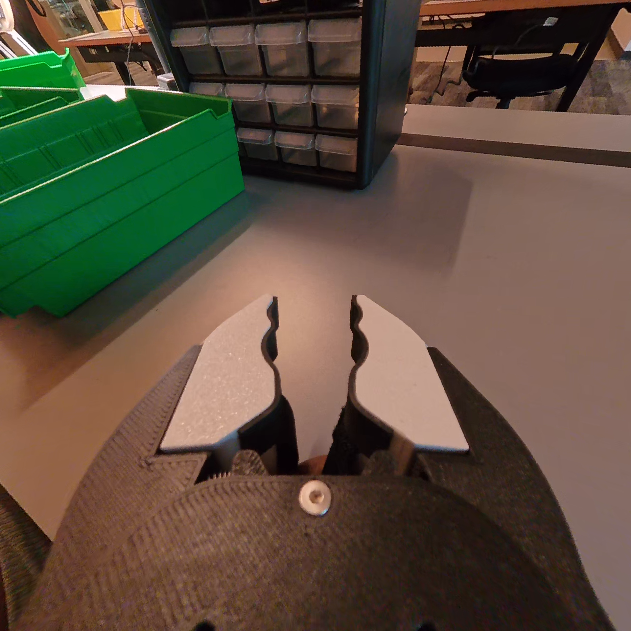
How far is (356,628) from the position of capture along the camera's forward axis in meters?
0.037

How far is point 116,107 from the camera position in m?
0.370

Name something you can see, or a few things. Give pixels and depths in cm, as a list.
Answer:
- grey table (444, 273): 24.9 cm
- black cabinet (379, 102): 27.8 cm
- black chair (519, 68): 140.5 cm

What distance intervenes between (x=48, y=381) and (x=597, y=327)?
432mm

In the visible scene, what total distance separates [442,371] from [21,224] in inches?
11.59

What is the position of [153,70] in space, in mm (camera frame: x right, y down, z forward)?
(-1382, -2095, 2260)

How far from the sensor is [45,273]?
0.730ft

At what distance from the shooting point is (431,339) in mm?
207

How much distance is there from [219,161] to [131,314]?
20.5 centimetres

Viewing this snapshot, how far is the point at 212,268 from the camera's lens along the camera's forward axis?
0.922 feet

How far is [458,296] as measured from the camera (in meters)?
0.230

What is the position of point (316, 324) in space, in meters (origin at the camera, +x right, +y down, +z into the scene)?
(0.001, 0.007, 0.226)

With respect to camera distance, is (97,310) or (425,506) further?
(97,310)

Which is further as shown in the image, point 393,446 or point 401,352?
point 401,352

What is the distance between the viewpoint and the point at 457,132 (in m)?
0.434

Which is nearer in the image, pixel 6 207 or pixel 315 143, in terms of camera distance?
pixel 6 207

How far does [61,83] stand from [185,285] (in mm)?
686

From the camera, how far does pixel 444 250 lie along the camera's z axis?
0.267 m
